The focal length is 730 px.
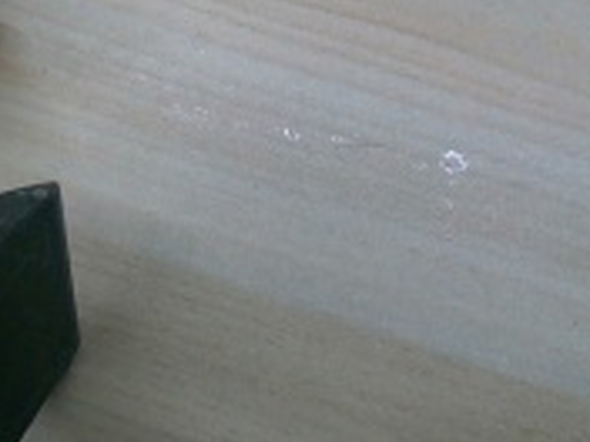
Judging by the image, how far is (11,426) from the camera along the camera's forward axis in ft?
0.245

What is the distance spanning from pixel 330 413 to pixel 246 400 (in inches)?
0.43

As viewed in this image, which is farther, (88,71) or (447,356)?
(88,71)

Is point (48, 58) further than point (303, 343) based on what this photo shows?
Yes

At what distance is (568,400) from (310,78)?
0.060 m

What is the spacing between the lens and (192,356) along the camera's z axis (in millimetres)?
99

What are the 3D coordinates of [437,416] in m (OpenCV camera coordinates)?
(0.018, 0.025, 0.093)

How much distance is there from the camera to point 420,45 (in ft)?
0.378

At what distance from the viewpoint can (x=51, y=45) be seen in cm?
12.1

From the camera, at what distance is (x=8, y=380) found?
0.240ft

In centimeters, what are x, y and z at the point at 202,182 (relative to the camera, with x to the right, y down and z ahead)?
(-1.3, -0.6, 10.9)

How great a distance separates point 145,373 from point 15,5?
0.068 metres

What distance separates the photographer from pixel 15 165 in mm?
112

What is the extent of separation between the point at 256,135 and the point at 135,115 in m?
0.019

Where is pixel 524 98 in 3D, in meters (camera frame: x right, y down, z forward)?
(0.036, -0.019, 0.110)

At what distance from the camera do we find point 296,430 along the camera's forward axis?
94 mm

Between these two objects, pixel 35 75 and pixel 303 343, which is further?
pixel 35 75

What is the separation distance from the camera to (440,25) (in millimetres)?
116

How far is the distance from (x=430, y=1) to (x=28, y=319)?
0.080m

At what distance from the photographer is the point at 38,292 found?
7.7 centimetres
